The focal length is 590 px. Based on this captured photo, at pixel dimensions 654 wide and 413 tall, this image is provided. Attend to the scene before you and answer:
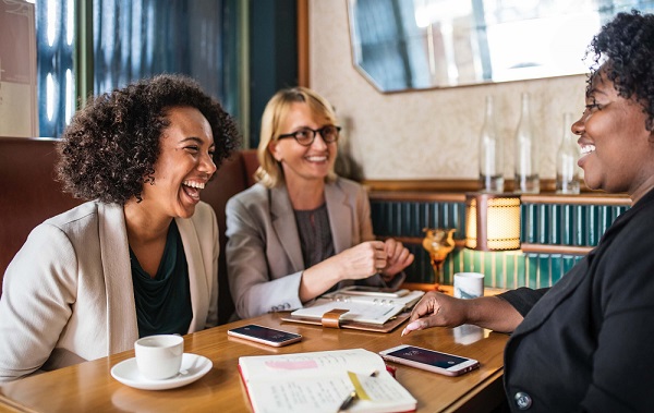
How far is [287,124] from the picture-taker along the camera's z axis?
2527 millimetres

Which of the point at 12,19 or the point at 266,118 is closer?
the point at 12,19

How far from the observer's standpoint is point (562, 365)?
1147 mm

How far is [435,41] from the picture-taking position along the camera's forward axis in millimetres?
3055

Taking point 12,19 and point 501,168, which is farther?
point 501,168

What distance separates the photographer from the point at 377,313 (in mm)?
1779

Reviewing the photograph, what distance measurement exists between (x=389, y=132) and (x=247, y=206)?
3.85 feet

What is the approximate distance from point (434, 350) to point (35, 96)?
177 cm

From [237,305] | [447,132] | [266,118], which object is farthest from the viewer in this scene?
[447,132]

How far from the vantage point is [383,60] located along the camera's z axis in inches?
127

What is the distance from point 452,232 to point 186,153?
3.95 ft

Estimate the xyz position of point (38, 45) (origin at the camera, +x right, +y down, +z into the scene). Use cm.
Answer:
(-113, -63, 230)

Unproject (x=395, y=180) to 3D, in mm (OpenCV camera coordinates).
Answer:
(376, -144, 3240)

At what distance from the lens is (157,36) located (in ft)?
9.28

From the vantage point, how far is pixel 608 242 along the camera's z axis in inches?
45.0

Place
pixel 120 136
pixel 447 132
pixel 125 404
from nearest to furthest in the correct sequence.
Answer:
pixel 125 404
pixel 120 136
pixel 447 132

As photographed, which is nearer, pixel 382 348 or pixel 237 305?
pixel 382 348

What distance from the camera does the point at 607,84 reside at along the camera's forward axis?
1229 millimetres

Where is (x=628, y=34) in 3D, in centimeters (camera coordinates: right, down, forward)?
(62, -36, 121)

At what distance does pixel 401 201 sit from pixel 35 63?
67.5 inches

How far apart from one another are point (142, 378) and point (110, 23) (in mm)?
1906

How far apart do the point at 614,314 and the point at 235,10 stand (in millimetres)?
2833

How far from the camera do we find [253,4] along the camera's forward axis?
3395 mm
